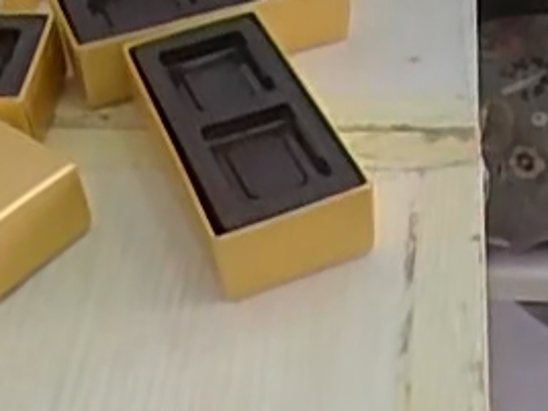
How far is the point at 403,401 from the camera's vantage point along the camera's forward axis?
1.167 feet

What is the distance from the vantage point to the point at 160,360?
1.224ft

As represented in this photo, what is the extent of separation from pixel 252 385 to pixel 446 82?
15.9 centimetres

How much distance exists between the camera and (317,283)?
0.389 m

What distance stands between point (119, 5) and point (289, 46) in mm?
73

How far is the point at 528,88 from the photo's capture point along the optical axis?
2.398 feet

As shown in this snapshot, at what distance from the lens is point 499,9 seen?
806 millimetres

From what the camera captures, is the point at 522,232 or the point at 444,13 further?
the point at 522,232

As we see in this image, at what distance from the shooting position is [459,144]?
1.419 ft

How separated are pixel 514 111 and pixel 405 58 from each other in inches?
10.67

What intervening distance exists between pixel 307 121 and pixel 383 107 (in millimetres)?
54

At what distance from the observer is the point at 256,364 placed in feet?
1.208

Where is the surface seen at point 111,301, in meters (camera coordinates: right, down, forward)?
(-0.055, 0.033, 0.392)

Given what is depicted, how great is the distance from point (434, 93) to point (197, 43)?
95 millimetres

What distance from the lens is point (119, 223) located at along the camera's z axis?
41.7 cm

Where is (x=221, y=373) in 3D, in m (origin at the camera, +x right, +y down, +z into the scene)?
(-0.017, 0.053, 0.366)

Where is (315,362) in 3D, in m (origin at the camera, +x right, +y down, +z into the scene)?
(0.013, 0.050, 0.368)

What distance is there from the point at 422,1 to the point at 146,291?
0.196 m

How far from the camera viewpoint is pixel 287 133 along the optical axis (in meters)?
0.404
